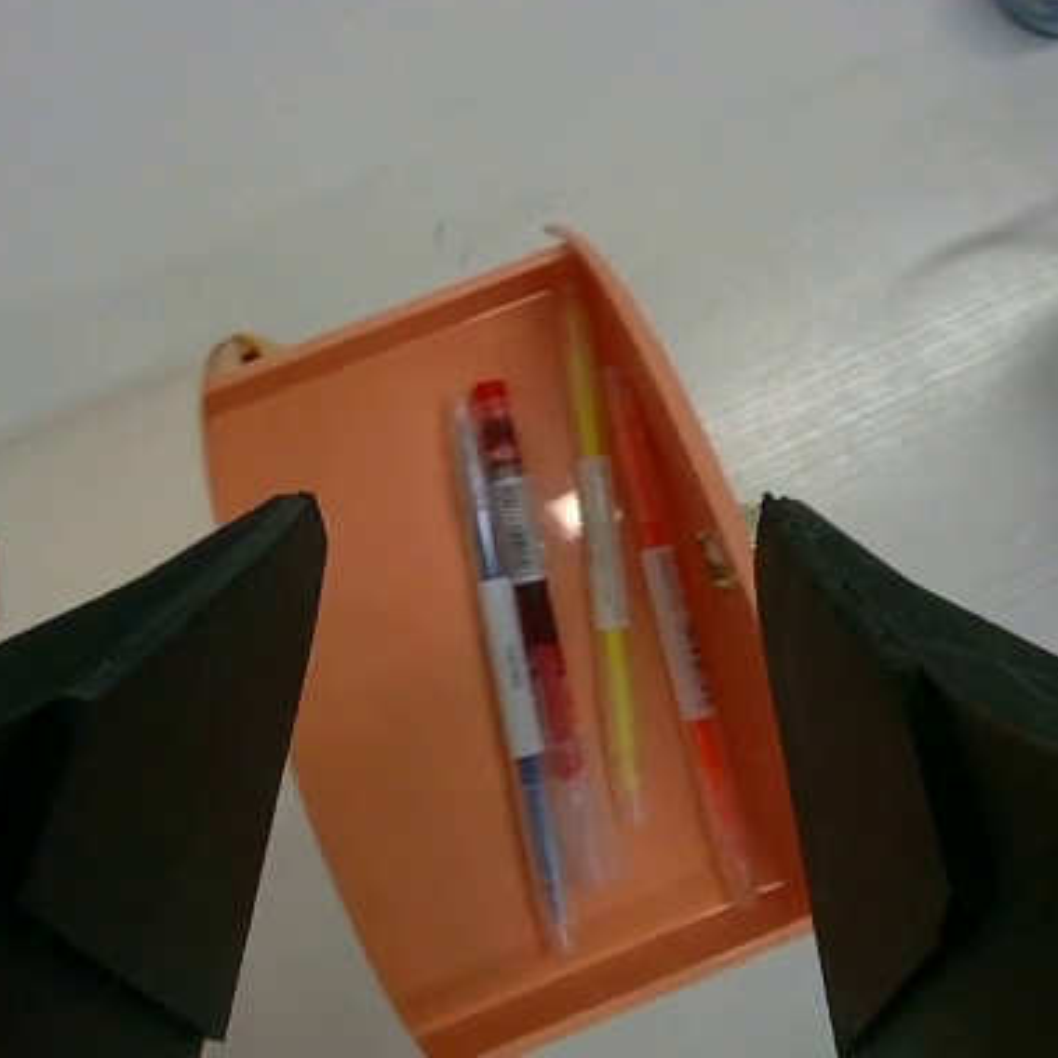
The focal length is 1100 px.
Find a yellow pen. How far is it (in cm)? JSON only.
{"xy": [607, 582], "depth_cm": 30.4}
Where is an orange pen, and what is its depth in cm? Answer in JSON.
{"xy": [637, 470], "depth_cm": 30.9}
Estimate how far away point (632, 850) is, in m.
0.29
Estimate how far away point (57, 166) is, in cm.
50.6
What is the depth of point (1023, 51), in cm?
51.7
